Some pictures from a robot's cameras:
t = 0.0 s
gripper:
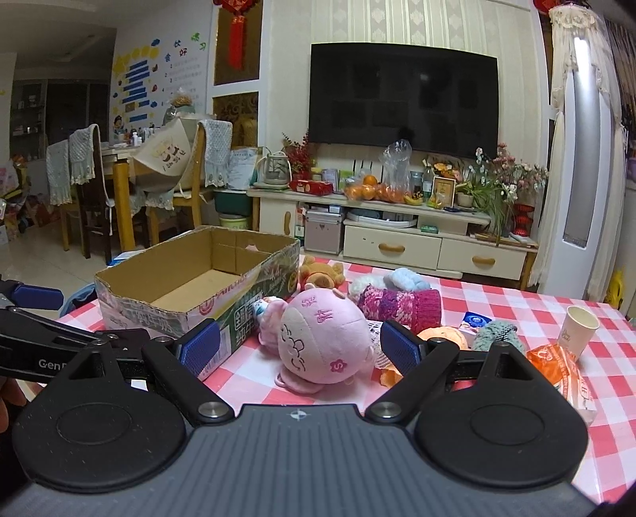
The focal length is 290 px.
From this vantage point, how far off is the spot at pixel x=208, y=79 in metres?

Approx. 1.84 metres.

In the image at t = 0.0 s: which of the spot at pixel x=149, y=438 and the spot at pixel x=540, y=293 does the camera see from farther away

The spot at pixel x=540, y=293.

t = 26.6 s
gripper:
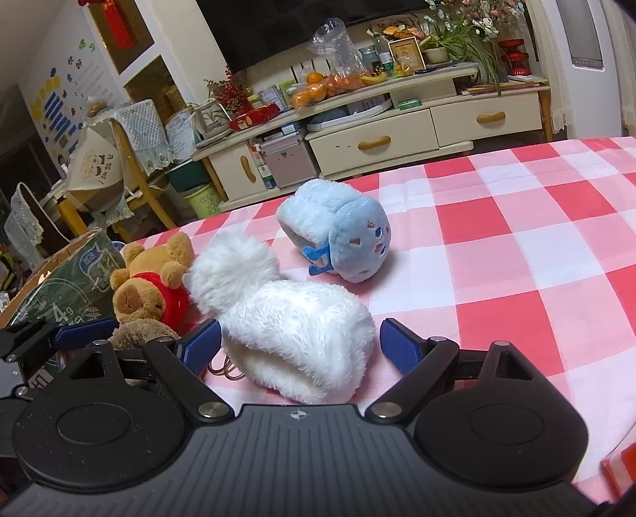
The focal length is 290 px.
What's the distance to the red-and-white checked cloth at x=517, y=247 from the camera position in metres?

Approx. 0.18 metres.

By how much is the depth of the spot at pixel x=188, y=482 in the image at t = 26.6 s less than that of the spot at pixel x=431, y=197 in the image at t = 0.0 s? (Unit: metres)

1.35 metres.

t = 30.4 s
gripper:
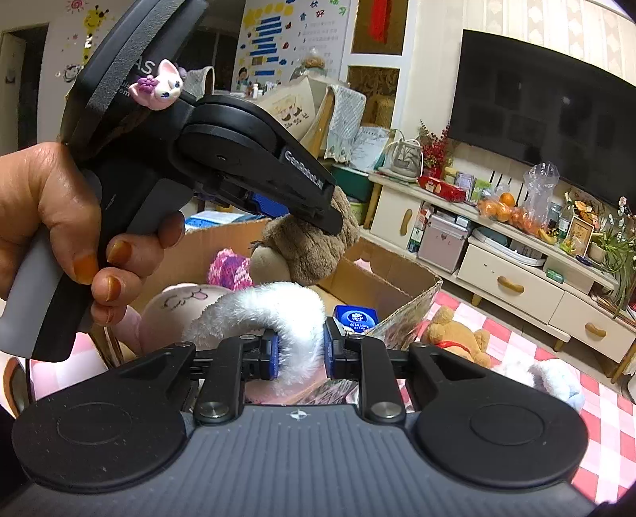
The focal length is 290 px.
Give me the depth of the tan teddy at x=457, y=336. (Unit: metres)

Approx. 0.29 metres.

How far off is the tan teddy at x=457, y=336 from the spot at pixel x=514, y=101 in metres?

Approx. 1.43 metres.

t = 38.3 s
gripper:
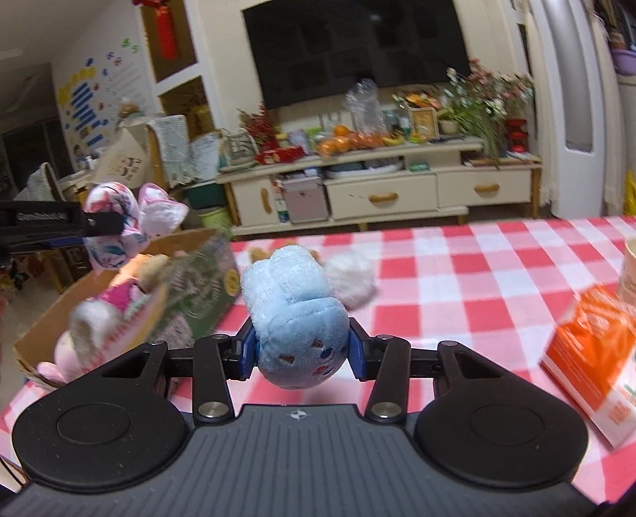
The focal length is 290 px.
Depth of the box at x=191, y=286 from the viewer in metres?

Approx. 0.31 metres.

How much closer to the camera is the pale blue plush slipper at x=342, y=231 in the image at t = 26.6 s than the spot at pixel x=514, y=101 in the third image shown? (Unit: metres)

0.88 metres.

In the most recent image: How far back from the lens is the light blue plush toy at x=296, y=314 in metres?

Approx. 0.11 metres.

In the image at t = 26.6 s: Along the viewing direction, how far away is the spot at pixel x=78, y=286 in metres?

Approx. 0.18 metres.

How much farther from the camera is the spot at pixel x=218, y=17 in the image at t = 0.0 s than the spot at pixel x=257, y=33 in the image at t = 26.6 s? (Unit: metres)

0.51 metres.

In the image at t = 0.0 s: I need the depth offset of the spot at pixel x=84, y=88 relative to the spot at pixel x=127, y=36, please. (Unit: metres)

Approx. 0.85 metres.

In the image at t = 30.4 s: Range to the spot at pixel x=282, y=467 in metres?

Approx. 0.04 metres.

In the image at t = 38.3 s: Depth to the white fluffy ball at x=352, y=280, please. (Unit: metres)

Approx. 0.34 metres.

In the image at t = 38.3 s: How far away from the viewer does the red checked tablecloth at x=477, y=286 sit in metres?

Approx. 0.32 metres.

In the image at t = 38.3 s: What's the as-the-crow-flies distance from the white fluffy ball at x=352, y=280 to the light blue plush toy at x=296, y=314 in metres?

Approx. 0.23 metres.

